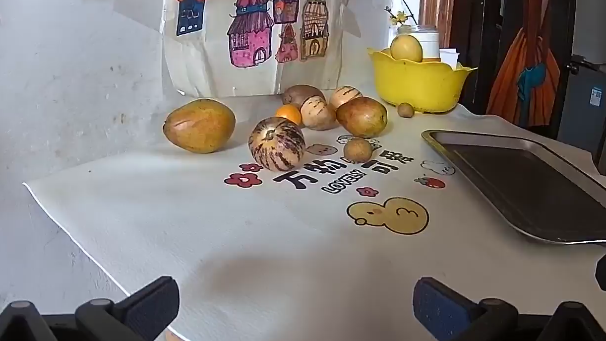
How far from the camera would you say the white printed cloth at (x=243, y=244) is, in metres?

~0.22 metres.

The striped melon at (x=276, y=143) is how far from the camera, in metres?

~0.31 metres.

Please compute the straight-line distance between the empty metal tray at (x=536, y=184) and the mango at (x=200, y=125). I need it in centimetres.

~37 centimetres.

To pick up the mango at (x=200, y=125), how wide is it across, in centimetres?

~6 centimetres.

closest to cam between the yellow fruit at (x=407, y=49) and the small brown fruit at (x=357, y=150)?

The small brown fruit.

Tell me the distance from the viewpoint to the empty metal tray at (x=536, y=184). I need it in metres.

~0.36 metres.

